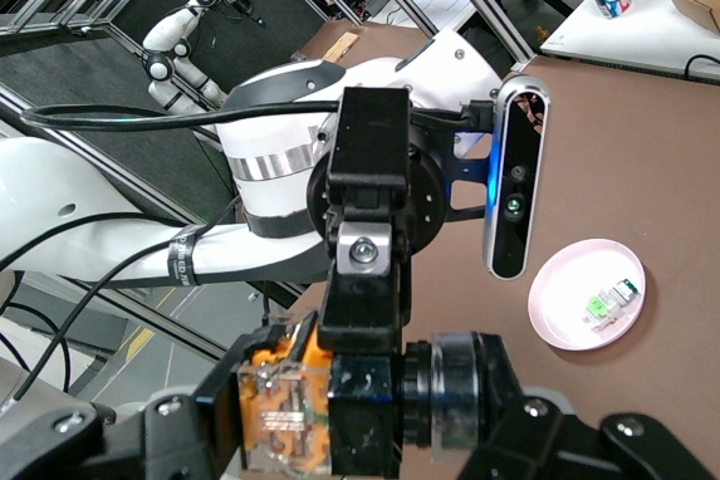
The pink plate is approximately 0.179 metres in width.
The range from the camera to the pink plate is 0.749 metres.
